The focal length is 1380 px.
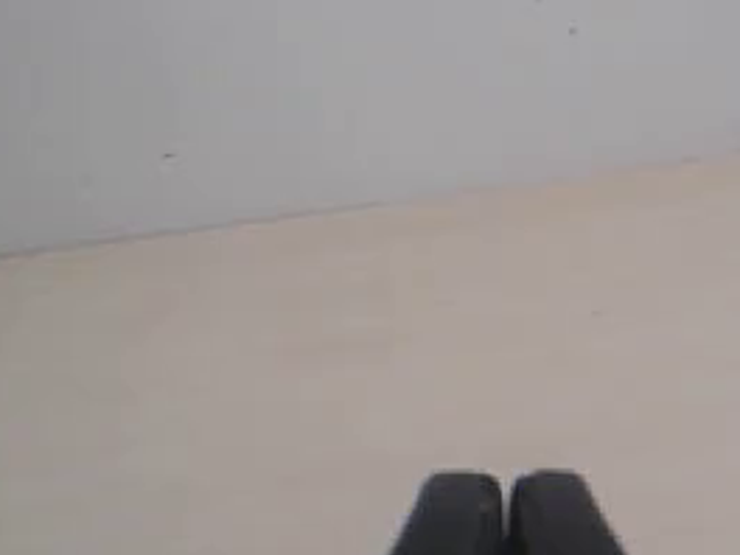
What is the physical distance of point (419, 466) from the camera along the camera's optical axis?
0.504 metres

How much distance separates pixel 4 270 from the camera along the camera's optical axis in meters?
0.706

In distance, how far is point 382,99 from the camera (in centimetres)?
67.7

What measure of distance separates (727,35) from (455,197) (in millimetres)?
158

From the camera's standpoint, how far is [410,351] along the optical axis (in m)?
0.575

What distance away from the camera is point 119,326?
63.7 cm

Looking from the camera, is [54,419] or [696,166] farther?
[696,166]

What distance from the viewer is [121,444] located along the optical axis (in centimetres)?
55.1

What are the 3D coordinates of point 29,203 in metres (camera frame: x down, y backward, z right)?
(-0.038, -0.707, -0.168)

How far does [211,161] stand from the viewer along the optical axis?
0.695 meters

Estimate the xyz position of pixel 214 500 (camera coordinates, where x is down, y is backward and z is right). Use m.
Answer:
(0.079, -0.508, -0.055)

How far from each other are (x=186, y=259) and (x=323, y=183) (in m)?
0.078

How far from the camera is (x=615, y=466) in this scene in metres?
0.484

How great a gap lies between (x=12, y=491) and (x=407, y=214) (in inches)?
9.63

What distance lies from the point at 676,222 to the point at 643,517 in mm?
215

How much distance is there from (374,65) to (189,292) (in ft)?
0.457

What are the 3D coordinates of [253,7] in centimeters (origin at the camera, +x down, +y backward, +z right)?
(-12.8, -65.2, -5.5)

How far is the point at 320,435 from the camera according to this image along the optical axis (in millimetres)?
532

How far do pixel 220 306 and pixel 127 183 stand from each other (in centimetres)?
10.2
